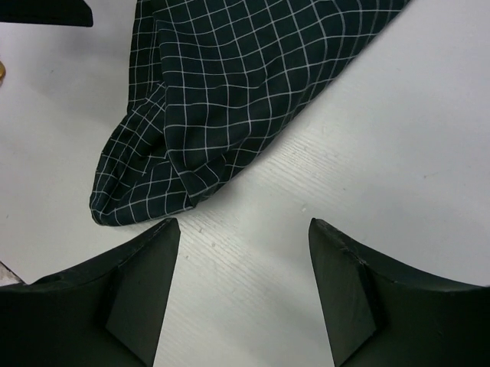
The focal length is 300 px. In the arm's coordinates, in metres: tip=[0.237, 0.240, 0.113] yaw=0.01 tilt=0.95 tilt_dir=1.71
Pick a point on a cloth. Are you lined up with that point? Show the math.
Cloth: at (237, 99)
Where the gripper would land, going straight down: (268, 217)
Error right in the picture ≈ -0.022 m
Error up in the picture ≈ 0.099 m
Picture right, in the arm's axes = (cos(yaw), sin(yaw)) = (cos(0.01), sin(0.01)) = (1.000, 0.010)
Picture up, in the arm's axes = (-sin(yaw), cos(yaw)) = (-0.010, 1.000)
Move = error right × picture right + error up × picture up = -0.022 × (1.000, 0.010) + 0.099 × (-0.010, 1.000) = (-0.023, 0.099) m
New position = tip + move = (0.237, 0.240) + (-0.023, 0.099) = (0.214, 0.339) m
Length of the move = √((-0.023)² + 0.099²) = 0.102 m
Lined up (within 0.02 m)? 0.102 ≥ 0.02, so no
